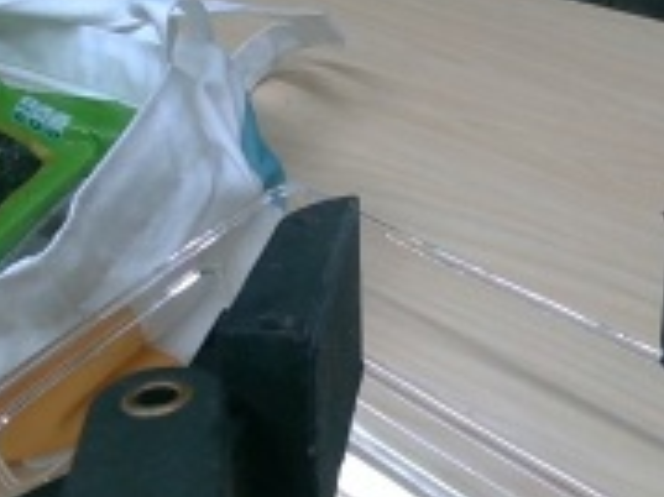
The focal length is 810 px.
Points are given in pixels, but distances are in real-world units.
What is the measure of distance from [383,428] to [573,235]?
131mm

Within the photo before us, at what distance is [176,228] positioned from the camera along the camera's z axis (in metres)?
0.271

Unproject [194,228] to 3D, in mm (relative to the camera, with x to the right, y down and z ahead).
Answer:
(-44, -7, 276)

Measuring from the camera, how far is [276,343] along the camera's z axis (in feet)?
0.237

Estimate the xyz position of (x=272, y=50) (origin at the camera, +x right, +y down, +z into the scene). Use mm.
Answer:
(-35, -122, 501)

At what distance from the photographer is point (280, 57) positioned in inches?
19.99

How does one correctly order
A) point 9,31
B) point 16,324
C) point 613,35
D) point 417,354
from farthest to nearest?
1. point 613,35
2. point 9,31
3. point 417,354
4. point 16,324

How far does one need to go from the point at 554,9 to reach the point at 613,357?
12.12 inches

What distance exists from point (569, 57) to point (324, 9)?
180 mm

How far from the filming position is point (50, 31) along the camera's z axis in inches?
15.29

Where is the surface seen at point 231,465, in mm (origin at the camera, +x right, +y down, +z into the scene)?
(-8, 17, 66)

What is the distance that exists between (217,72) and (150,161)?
0.268ft

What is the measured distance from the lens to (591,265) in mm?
342

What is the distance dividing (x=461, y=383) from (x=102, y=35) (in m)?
0.225

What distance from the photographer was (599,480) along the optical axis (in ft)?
0.875

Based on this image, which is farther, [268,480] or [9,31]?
[9,31]

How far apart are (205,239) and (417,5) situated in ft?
1.104

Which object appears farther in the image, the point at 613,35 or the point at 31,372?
the point at 613,35

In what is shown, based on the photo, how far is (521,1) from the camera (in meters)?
0.539

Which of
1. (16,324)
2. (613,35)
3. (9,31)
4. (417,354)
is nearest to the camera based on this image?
(16,324)

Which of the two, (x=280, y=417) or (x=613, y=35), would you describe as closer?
(x=280, y=417)

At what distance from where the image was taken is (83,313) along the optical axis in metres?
0.251

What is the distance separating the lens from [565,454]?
276mm
